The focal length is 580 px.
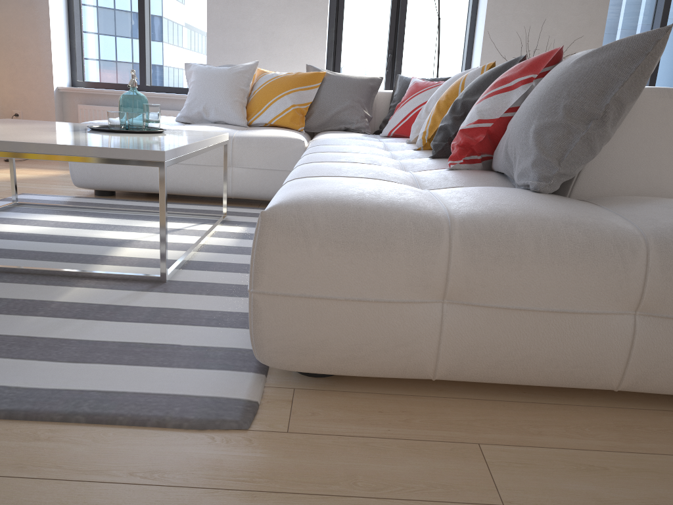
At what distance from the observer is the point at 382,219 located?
1.21 metres

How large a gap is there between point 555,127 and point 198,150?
1.35 meters

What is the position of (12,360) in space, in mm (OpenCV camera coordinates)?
(-742, 246, 1333)

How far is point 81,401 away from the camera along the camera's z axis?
3.86ft

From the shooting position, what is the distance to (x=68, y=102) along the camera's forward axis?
515 cm

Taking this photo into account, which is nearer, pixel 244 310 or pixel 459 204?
pixel 459 204

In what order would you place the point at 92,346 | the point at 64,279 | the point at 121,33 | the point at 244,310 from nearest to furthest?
1. the point at 92,346
2. the point at 244,310
3. the point at 64,279
4. the point at 121,33

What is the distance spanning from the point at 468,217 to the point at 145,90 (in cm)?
475

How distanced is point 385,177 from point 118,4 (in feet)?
15.0

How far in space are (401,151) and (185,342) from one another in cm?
153

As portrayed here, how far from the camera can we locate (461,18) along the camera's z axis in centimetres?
525

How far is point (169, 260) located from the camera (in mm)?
2188

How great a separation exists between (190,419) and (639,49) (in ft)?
4.34

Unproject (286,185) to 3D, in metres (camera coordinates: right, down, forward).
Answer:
(-0.13, -0.18, 1.56)

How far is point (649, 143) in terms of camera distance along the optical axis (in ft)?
5.39

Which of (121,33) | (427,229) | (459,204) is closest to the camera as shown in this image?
(427,229)

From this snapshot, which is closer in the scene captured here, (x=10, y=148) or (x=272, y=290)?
(x=272, y=290)

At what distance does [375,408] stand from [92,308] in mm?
910

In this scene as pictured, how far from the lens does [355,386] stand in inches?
52.7

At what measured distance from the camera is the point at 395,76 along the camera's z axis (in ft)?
17.3

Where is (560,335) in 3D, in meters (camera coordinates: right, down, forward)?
(0.48, 0.18, 1.24)

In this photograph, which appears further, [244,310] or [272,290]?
[244,310]

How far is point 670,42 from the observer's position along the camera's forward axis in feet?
17.4
